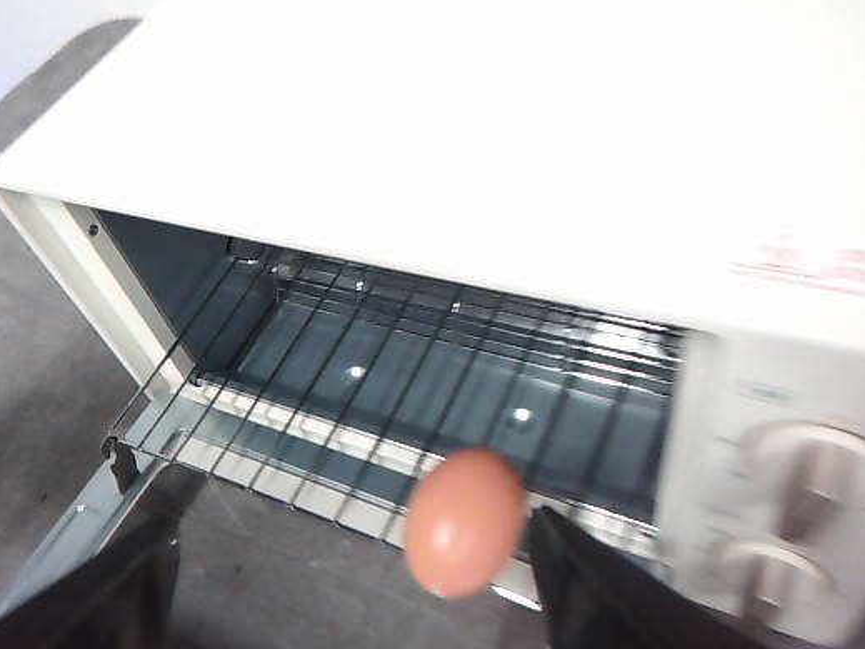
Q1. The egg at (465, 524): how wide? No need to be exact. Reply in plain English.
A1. 63 mm wide.

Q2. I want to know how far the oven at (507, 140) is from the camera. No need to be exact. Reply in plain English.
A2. It's roughly 253 mm from the lens.

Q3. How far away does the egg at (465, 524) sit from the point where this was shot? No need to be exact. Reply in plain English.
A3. 293 mm, roughly.

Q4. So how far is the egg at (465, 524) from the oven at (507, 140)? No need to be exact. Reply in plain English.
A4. That's roughly 144 mm.

